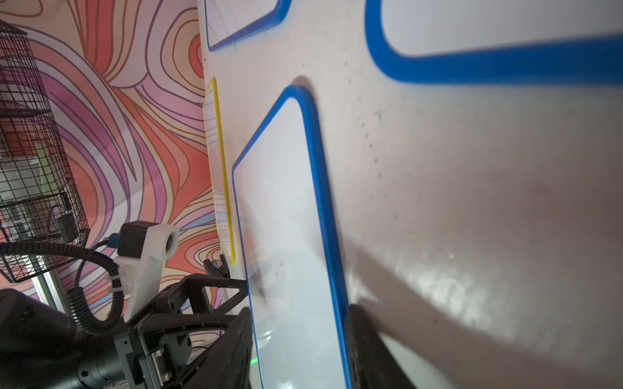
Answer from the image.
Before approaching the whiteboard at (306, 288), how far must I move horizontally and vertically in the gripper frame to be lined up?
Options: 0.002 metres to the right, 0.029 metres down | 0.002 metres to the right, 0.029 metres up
0.002 metres to the right, 0.029 metres down
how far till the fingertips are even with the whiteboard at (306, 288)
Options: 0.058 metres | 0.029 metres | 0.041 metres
0.041 metres
